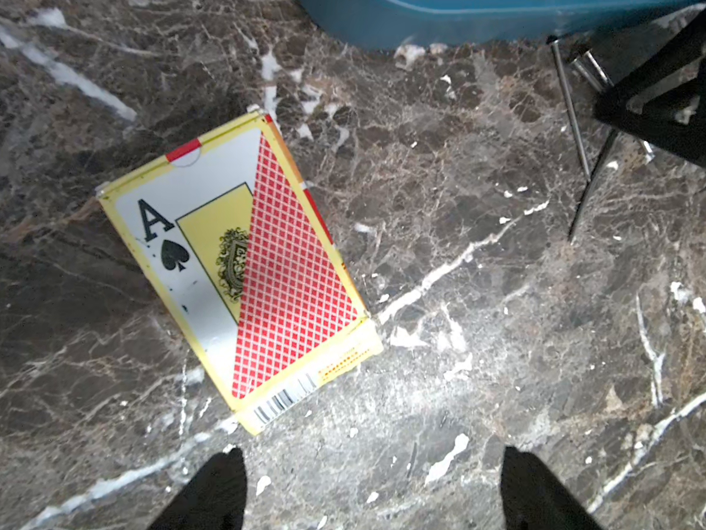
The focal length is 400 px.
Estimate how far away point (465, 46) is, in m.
0.20
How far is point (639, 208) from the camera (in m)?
0.24
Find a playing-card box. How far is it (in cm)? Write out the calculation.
Pixel: (215, 215)
Edge pixels: (177, 148), (324, 383)
Apparent size = √((324 - 177)² + (383 - 148)²) = 277 px
Physical size ≈ 10.3 cm
Distance from the camera = focal length × physical size / apparent size = 400 × 10.3 / 277 = 14.9 cm
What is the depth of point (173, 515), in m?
0.07
